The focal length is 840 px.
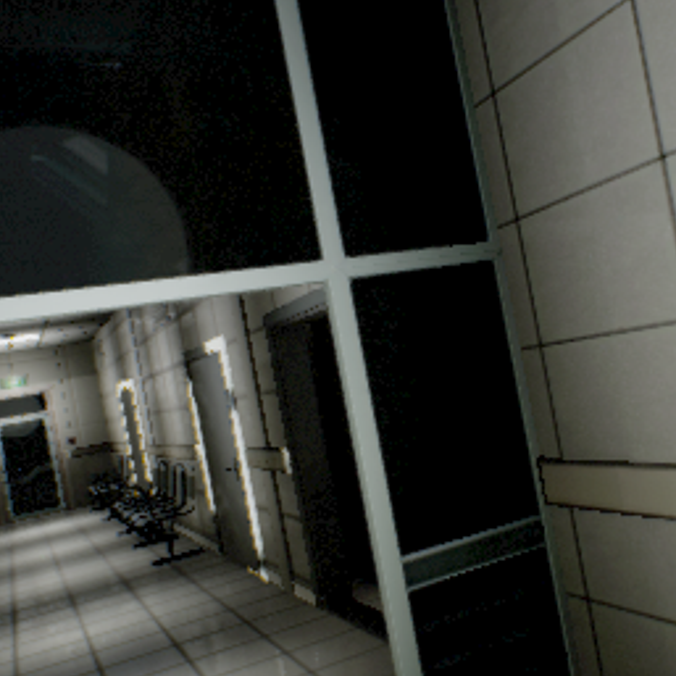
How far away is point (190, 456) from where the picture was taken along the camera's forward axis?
9.88 metres

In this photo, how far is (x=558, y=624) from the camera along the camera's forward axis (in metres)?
3.21

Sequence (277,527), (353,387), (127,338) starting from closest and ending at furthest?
(353,387), (277,527), (127,338)

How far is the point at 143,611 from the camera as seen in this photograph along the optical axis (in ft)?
24.3

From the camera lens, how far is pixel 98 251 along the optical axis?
9.18 ft

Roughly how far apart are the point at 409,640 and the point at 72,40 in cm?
229

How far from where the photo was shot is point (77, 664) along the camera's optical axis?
246 inches

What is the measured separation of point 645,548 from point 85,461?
16.6 metres

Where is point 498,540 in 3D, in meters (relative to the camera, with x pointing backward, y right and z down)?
(-3.15, 0.63, 0.77)

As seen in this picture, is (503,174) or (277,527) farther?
(277,527)

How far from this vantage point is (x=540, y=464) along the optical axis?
3.15m

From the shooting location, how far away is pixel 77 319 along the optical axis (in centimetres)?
1415

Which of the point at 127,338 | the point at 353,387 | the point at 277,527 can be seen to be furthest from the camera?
the point at 127,338

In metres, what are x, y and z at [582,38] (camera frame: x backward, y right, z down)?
(-2.63, 0.80, -0.97)

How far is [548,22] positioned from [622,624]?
213cm

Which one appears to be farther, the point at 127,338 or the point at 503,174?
the point at 127,338

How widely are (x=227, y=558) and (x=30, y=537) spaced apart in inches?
265

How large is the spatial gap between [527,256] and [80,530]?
12.5 metres

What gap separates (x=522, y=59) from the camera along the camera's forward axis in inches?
116

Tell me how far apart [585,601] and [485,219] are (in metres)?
1.52

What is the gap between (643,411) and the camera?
2.62m

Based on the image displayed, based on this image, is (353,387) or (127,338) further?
(127,338)

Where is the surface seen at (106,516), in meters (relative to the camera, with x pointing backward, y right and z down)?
(-15.28, -3.83, 3.09)
